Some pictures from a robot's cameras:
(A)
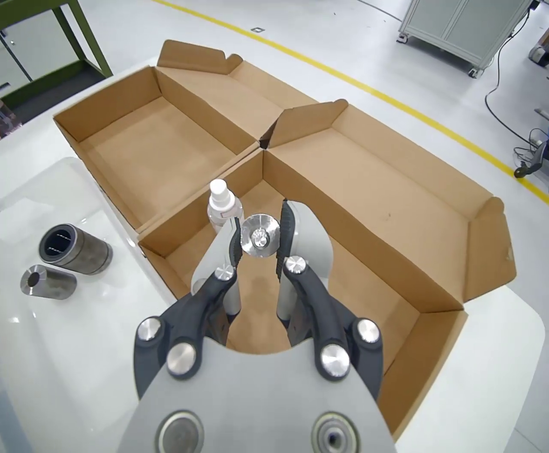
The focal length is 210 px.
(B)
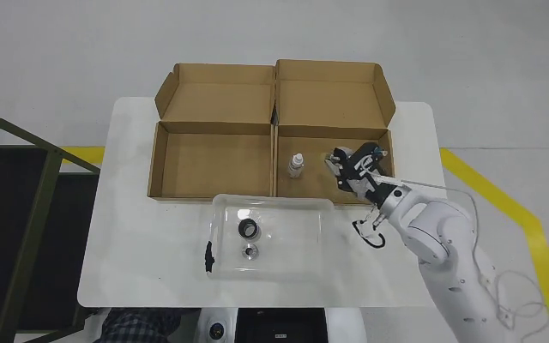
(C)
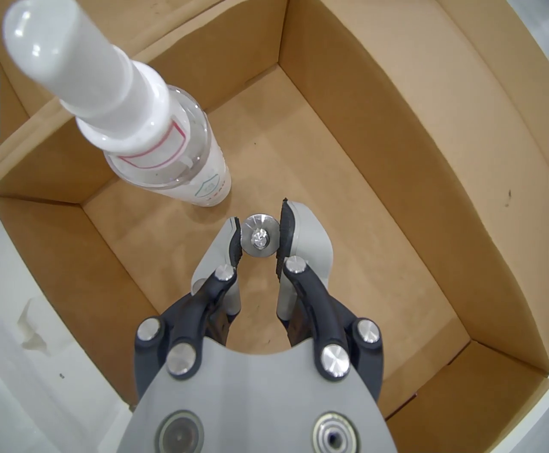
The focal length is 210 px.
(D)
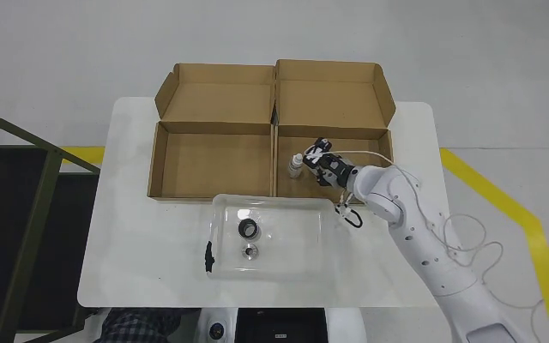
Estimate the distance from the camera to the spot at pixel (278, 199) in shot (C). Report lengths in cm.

The camera is 17.0cm from the spot at pixel (278, 199) in shot (C).

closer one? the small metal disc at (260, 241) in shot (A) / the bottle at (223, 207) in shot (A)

The small metal disc is in front.

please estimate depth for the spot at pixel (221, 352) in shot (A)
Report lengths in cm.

That's 6.0cm.

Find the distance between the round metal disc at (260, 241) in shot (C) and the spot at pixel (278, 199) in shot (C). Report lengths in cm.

Around 5.8cm, point to point.

